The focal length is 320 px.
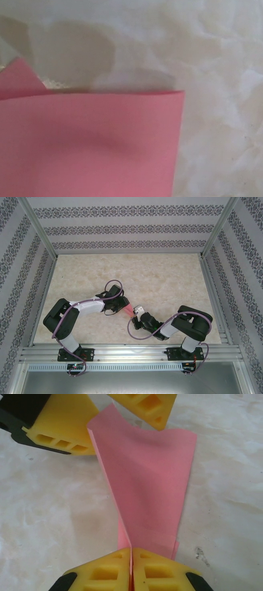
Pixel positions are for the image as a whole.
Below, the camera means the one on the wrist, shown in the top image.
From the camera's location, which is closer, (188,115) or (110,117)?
(110,117)

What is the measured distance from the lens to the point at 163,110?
0.119 meters

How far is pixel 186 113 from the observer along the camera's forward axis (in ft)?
0.442

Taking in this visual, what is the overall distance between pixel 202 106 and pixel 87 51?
0.060m

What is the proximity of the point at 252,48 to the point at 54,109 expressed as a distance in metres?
0.103

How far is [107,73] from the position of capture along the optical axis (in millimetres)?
110

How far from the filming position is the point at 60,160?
8.5 centimetres

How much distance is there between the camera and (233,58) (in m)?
0.144

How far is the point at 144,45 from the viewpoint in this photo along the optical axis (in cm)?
11.6

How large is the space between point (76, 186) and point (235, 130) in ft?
0.315

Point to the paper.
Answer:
(82, 188)

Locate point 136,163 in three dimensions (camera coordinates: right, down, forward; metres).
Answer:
(0.002, 0.022, 0.104)

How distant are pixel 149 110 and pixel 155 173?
0.022 metres

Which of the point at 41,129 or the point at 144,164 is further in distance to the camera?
the point at 144,164

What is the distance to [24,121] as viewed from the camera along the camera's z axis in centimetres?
8.2

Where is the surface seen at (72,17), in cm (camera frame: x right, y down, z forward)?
(-1.8, -2.5, 9.9)

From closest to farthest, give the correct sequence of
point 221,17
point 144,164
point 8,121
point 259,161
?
point 8,121, point 144,164, point 221,17, point 259,161

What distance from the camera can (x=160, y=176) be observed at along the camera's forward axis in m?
0.113
